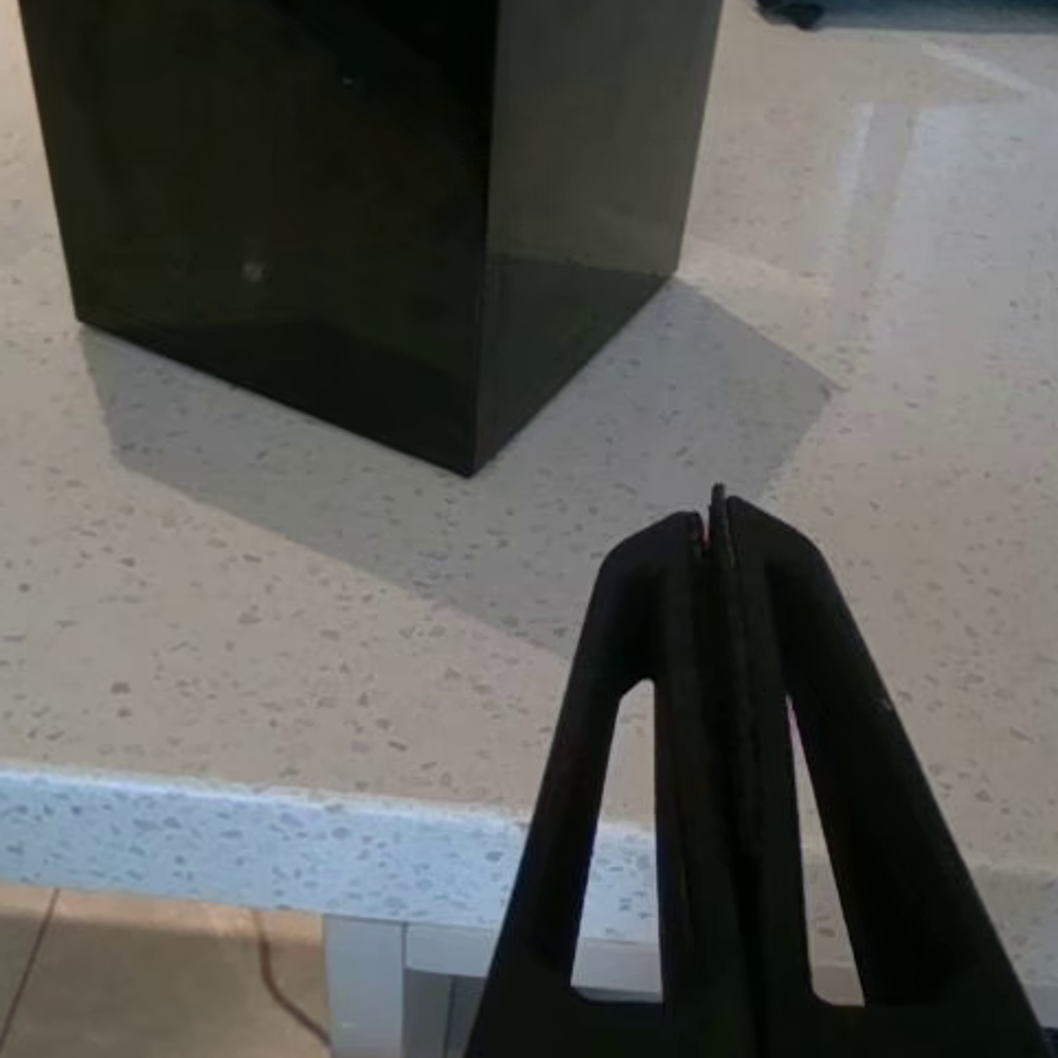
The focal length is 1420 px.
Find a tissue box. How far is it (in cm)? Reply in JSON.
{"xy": [369, 7], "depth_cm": 28.6}
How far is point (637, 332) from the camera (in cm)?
41.4
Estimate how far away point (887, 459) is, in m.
0.383
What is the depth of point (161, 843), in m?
0.289
